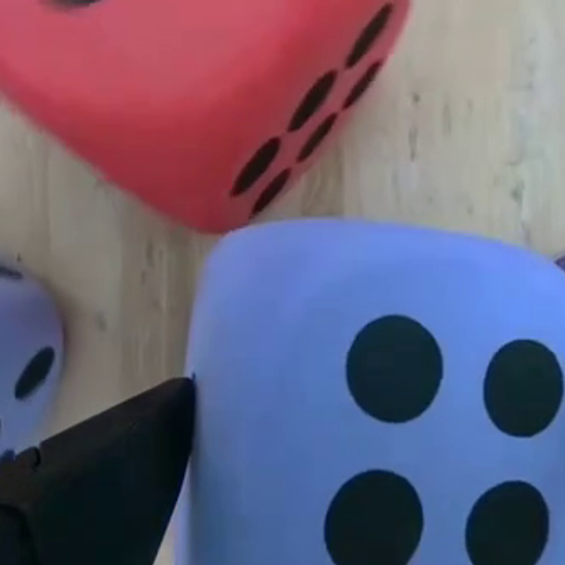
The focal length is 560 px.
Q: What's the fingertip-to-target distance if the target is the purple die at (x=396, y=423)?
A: roughly 2.2 cm
